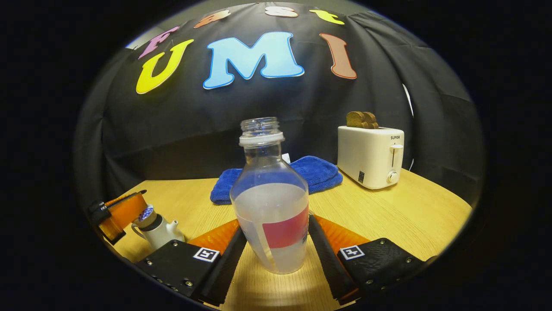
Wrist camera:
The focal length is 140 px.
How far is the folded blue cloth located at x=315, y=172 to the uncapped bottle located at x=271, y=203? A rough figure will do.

30 cm

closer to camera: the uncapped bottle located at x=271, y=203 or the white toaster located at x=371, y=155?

the uncapped bottle

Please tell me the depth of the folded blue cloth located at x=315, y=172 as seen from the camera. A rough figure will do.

36 cm

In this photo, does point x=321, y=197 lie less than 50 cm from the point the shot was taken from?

yes

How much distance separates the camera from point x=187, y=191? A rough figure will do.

37 cm

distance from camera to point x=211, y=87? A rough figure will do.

37 cm

